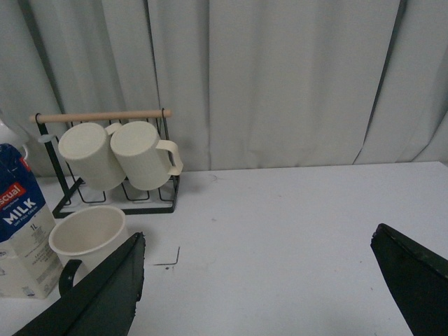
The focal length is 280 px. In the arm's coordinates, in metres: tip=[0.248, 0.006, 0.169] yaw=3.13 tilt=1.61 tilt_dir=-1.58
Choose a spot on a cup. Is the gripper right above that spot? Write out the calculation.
Cup: pixel (141, 152)
Spot straight below the gripper: below the picture
Error right in the picture ≈ -0.138 m
Error up in the picture ≈ 0.308 m
Picture right, in the arm's axes = (cos(yaw), sin(yaw)) = (cos(3.13), sin(3.13)) = (-1.000, 0.012)
Picture up, in the arm's axes = (-sin(yaw), cos(yaw)) = (-0.012, -1.000)
Move = error right · picture right + error up · picture up = -0.138 · (-1.000, 0.012) + 0.308 · (-0.012, -1.000) = (0.134, -0.310) m
Goal = tip + move = (0.248, 0.006) + (0.134, -0.310) = (0.382, -0.304) m
Distance to move = √(0.134² + (-0.310)²) = 0.338 m
Lined up (within 0.02 m)? 0.338 ≥ 0.02, so no
